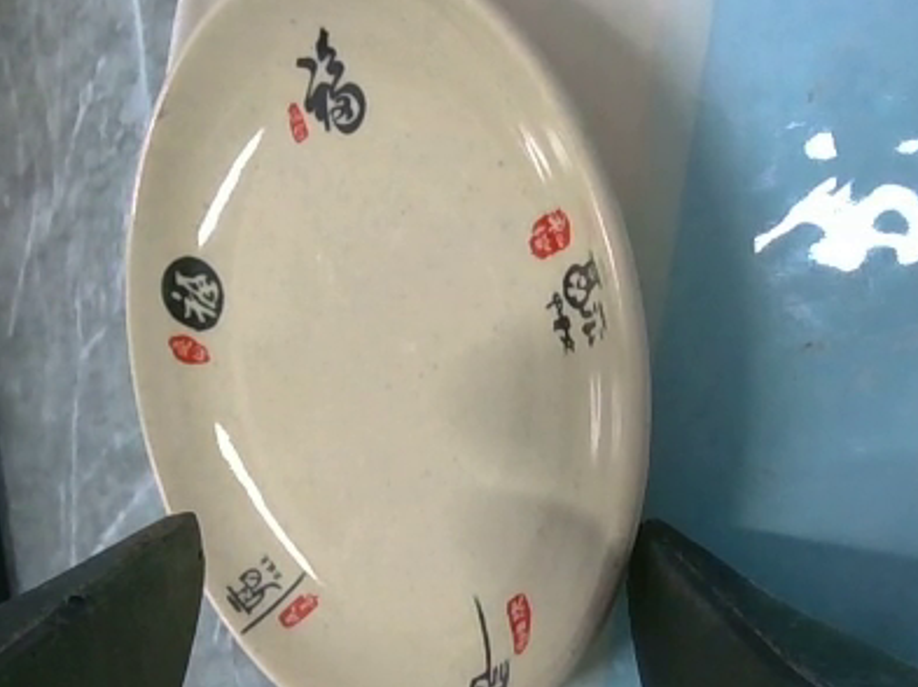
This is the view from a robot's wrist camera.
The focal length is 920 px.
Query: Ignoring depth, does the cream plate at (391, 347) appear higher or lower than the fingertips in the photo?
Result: higher
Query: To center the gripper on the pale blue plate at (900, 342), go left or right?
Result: right
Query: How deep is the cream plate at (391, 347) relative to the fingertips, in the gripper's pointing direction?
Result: ~5.0 cm
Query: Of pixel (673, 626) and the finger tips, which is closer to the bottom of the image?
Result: pixel (673, 626)
